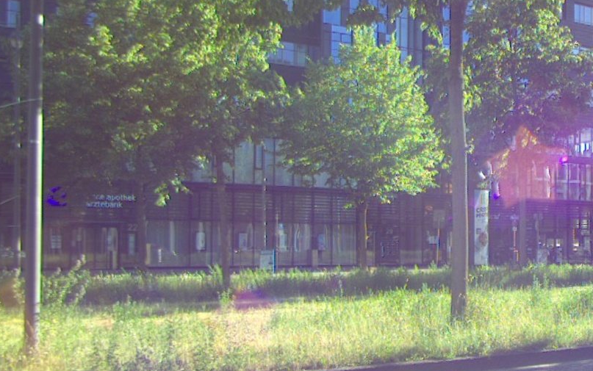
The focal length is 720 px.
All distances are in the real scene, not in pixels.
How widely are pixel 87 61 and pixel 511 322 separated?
67.3 ft

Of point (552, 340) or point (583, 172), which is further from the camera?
point (583, 172)

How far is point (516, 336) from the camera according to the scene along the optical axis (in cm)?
882

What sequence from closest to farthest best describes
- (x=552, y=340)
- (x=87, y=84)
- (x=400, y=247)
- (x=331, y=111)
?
1. (x=552, y=340)
2. (x=87, y=84)
3. (x=331, y=111)
4. (x=400, y=247)

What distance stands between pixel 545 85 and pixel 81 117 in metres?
16.2

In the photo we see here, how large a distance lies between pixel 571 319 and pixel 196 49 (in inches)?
243

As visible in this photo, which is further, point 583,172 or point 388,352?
point 583,172

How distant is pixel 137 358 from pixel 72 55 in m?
24.1

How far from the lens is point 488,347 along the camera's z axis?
829 cm

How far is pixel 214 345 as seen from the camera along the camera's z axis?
8183 mm

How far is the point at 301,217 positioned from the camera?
48.0 meters

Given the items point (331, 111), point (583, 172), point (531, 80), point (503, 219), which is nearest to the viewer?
point (531, 80)

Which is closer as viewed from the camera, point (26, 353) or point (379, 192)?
point (26, 353)

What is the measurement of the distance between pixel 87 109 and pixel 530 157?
1578 cm

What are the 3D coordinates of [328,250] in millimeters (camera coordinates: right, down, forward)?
(2193, 4141, 48203)

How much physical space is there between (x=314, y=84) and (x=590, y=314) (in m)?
25.0

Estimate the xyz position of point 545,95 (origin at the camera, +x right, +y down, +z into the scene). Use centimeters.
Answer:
(852, -300, 2397)

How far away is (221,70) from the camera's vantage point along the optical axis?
20123 mm

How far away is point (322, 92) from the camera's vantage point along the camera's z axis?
1307 inches

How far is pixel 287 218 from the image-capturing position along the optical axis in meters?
47.2

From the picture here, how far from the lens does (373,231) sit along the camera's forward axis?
49.5 meters

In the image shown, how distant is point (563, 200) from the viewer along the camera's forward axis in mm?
55282

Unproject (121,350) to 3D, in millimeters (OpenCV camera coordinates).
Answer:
(-1831, 1704, 8115)
